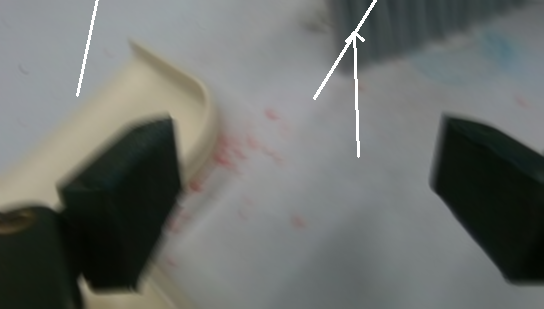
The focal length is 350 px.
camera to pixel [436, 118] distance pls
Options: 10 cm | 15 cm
15 cm
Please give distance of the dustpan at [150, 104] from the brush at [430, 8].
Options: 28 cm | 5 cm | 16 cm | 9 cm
16 cm
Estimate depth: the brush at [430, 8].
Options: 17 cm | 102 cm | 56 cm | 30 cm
17 cm
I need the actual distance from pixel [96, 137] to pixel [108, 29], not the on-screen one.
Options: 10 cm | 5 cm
10 cm
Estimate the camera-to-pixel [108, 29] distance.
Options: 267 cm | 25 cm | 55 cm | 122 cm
25 cm
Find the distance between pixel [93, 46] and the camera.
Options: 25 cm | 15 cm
25 cm
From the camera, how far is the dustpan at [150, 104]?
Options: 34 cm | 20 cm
20 cm
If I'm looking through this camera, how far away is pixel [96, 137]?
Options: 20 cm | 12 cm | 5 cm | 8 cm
20 cm
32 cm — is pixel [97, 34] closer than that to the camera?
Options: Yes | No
Yes
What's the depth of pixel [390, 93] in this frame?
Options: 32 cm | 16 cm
16 cm
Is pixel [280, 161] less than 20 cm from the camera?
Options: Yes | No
Yes
